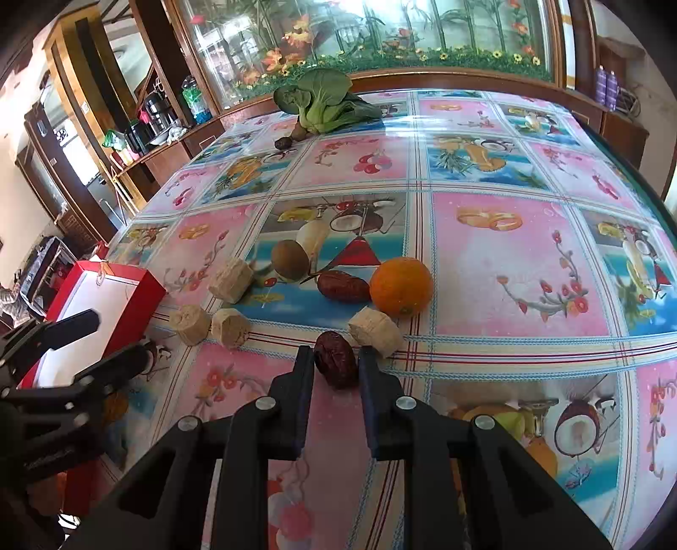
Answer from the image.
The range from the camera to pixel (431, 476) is 5 cm.
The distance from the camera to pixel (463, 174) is 20 cm.
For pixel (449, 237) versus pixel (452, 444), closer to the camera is pixel (452, 444).
